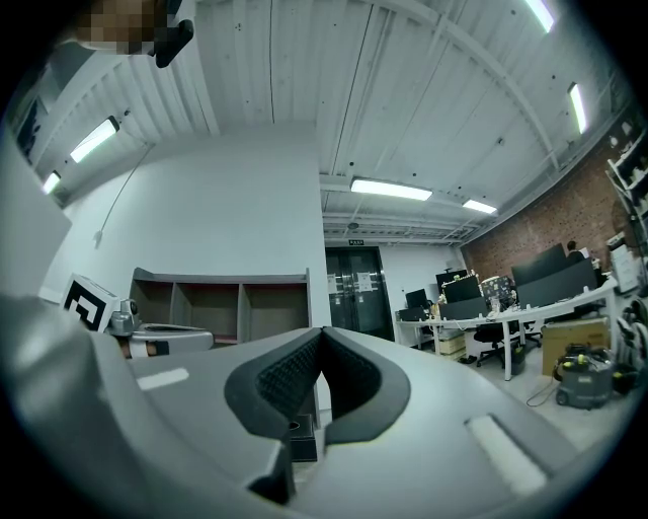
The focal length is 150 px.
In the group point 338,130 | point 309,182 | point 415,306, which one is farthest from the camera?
point 415,306

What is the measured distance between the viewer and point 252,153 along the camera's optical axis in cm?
100.2

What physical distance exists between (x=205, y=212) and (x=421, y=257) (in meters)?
4.431

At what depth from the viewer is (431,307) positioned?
7.219 feet

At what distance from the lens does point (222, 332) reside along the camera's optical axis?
54.4cm

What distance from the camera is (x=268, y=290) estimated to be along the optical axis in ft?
2.121

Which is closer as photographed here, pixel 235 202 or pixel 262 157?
pixel 235 202

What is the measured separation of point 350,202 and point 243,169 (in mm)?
1887

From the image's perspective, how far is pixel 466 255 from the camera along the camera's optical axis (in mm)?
3629

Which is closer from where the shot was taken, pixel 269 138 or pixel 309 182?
pixel 309 182

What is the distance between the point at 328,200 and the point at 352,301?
7.238 ft

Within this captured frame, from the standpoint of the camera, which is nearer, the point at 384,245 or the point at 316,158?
the point at 316,158

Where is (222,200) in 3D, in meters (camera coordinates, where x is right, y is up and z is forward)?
(-0.637, 0.332, 0.811)

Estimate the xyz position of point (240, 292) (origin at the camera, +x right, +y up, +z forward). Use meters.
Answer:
(-0.312, -0.140, 0.510)

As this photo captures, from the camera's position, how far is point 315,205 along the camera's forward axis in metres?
0.873

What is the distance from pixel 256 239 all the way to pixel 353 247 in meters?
3.153

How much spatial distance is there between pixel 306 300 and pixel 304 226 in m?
0.385

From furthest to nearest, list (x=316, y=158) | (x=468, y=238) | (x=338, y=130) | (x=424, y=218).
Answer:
(x=468, y=238), (x=424, y=218), (x=338, y=130), (x=316, y=158)

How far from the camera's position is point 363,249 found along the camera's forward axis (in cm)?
377.9

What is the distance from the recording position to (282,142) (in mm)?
1092

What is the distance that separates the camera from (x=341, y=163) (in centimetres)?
180.2

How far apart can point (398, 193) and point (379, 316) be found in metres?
2.654

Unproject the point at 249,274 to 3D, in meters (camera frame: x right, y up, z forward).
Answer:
(-0.359, -0.095, 0.676)
